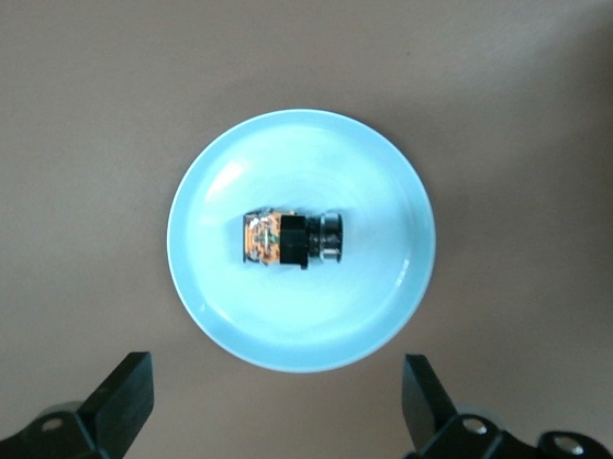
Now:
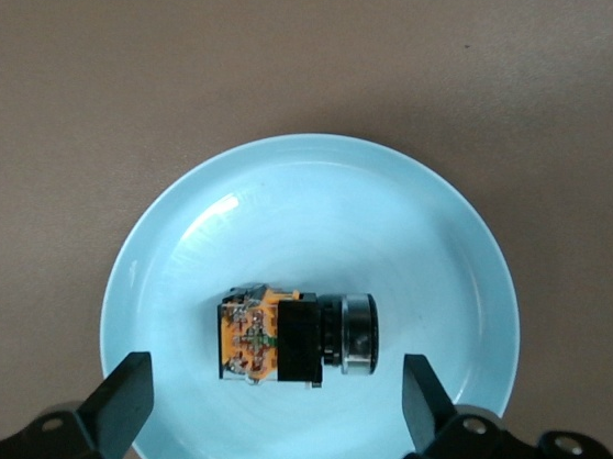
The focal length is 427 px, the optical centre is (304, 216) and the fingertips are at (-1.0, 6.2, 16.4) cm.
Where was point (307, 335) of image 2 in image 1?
[298, 236]
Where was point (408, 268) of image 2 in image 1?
[367, 200]
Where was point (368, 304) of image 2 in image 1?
[337, 219]
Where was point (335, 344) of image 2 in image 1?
[316, 242]
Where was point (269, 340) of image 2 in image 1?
[275, 238]
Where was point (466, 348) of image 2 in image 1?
[403, 253]
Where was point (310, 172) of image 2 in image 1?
[303, 135]
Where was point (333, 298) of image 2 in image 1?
[316, 215]
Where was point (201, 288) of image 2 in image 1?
[231, 209]
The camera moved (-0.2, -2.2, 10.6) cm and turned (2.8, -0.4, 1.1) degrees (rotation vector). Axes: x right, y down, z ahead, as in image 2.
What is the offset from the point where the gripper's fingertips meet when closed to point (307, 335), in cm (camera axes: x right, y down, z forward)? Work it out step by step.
Same point in image 1: (298, 236)
Lens distortion: small
Without the rotation = (298, 236) rotated by (-2.8, 0.4, -1.1) degrees = (302, 257)
Shift in y = 257 - 335 = -78 px
Pixels from centre = 257 - 216 = 41 px
Depth = (focal length × move down - pixels from centre × move ahead) / shift = (427 × (-2.2) - 41 × 10.6) / (-78) = (-939.4 - 434.6) / (-78) = -1374 / (-78) = 17.6 cm
Right of the camera = (x - centre x) × depth / focal length = (307 - 304) × 17.6 / 427 = 0.1 cm
Down from the camera = (y - centre y) × depth / focal length = (335 - 216) × 17.6 / 427 = 4.9 cm
From the fingertips = (right, down, depth) - fingertips = (0.1, 4.9, 17.6) - (-1.0, 6.2, 16.4) = (1.1, -1.3, 1.2) cm
Would closing now pinch that exact spot? maybe
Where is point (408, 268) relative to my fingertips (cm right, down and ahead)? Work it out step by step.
Same point in image 1: (367, 200)
Lens distortion: small
Without the rotation = (367, 200) rotated by (-2.8, 0.4, -1.1) degrees = (370, 220)
Shift in y = 220 - 268 = -48 px
Pixels from centre = 220 - 216 = 4 px
Depth = (focal length × move down - pixels from centre × move ahead) / shift = (427 × (-2.2) - 4 × 10.6) / (-48) = (-939.4 - 42.4) / (-48) = -981.8 / (-48) = 20.5 cm
Right of the camera = (x - centre x) × depth / focal length = (408 - 304) × 20.5 / 427 = 5.0 cm
Down from the camera = (y - centre y) × depth / focal length = (268 - 216) × 20.5 / 427 = 2.5 cm
From the fingertips = (right, down, depth) - fingertips = (5.0, 2.5, 20.5) - (-1.0, 6.2, 16.4) = (6.0, -3.7, 4.1) cm
Would closing now pinch that exact spot? no
